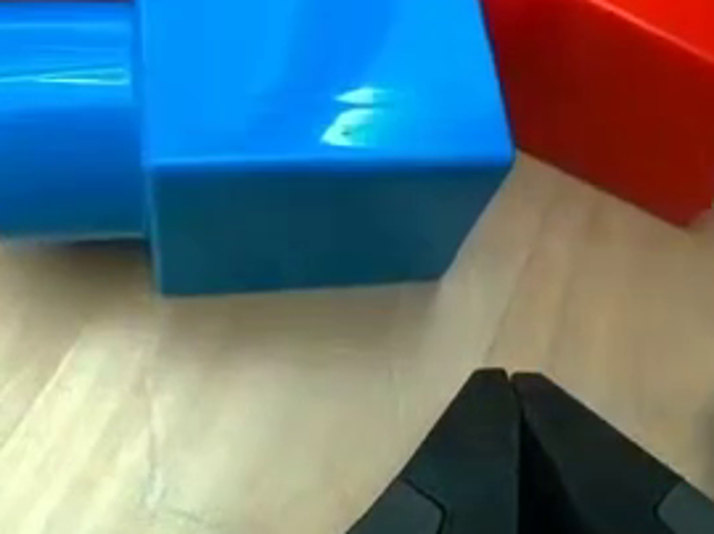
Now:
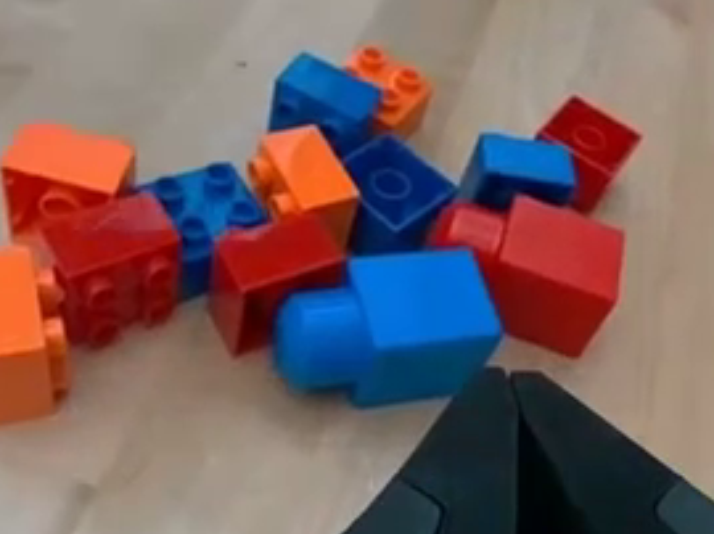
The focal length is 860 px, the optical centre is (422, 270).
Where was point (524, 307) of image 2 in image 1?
[582, 100]
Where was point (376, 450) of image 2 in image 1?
[190, 402]
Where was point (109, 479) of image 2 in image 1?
out of view
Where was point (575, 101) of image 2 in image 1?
out of view
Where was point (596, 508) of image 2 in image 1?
on the gripper
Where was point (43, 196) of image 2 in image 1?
out of view
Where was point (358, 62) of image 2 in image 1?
out of view
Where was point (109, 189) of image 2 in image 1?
out of view
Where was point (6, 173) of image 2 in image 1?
out of view
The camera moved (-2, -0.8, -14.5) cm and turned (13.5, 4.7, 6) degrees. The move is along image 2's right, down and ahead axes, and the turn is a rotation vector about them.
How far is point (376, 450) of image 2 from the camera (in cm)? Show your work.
Match in image 1: (190, 402)
Lens distortion: small
With the camera's turn undone = (190, 402) rotated by (-13.5, -4.7, -6) degrees = (120, 659)
Disparity in x = 120 - 376 = -256 px
Pixels from centre = 120 - 422 = -302 px
Depth = (focal length * move right - pixels from centre * move ahead) / disparity = (860 * (-2) - (-302) * (-14.5)) / (-256) = (-1720 - 4379) / (-256) = -6099 / (-256) = 23.8 cm
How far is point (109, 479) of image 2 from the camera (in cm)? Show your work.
Match in image 1: out of view, so can't triangulate
Estimated depth ≈ 21.3 cm
